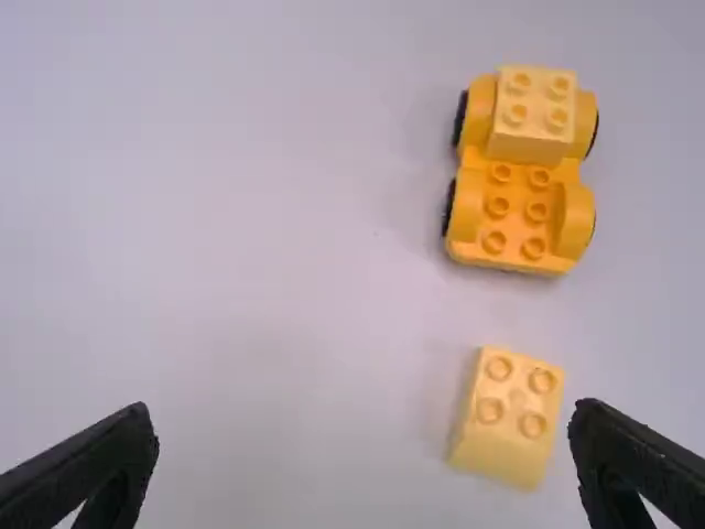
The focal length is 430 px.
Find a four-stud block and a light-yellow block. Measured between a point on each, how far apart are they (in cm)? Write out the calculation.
Four-stud block: at (509, 411), depth ≈ 15.4 cm
Light-yellow block: at (534, 116), depth ≈ 17.3 cm
Difference in the image plane ≈ 11.4 cm
Depth difference = 17.3 - 15.4 = 1.9 cm
Straight-line distance = √(difference in the image plane² + depth difference²) = √(11.4² + 1.9²) = 11.6 cm
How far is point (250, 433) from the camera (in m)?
0.18
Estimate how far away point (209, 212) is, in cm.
21.1
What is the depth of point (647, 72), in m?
0.22
